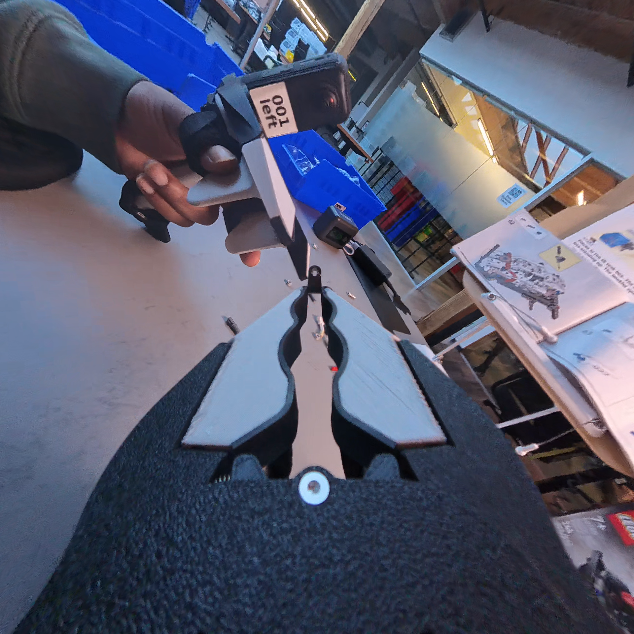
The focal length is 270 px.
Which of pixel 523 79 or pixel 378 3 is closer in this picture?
pixel 523 79

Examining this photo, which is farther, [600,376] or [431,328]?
[431,328]

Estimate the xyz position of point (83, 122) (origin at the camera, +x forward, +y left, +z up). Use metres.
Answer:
(0.194, 0.171, 0.142)

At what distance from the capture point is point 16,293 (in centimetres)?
15.2

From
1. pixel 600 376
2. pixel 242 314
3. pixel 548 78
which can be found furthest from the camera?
pixel 548 78

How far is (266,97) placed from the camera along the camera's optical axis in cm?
21.8

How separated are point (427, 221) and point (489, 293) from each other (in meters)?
4.90

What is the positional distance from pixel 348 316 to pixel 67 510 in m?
0.15

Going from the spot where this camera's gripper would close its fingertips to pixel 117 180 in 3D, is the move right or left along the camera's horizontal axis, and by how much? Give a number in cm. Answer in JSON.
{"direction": "left", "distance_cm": 19.7}

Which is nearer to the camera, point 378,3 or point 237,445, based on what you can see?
point 237,445

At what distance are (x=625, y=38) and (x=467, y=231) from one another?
7.921 ft

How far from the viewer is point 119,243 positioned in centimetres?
21.7

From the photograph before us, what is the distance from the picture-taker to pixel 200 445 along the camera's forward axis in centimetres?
6.3

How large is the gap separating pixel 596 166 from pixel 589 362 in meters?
4.22

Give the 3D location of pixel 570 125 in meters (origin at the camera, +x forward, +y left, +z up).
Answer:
(3.183, -3.033, 2.286)

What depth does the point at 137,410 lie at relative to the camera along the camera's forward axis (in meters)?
0.16

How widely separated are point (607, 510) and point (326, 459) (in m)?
0.38

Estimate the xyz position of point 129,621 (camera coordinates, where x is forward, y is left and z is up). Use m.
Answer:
(0.037, 0.026, -0.043)

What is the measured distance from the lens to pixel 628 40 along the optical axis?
2.94m

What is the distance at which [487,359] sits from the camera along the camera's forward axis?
11.473 feet

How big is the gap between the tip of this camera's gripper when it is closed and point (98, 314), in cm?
14.6

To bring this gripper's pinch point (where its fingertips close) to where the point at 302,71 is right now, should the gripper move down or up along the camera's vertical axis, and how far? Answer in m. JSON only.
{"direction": "up", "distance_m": 0.174}

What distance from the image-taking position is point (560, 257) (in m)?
0.39

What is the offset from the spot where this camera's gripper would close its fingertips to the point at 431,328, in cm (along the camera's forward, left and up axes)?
(243.8, -111.4, -12.5)

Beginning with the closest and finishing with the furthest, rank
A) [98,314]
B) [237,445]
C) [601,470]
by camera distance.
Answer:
[237,445], [98,314], [601,470]

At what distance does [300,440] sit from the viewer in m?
0.22

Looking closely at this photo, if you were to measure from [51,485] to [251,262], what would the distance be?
177 mm
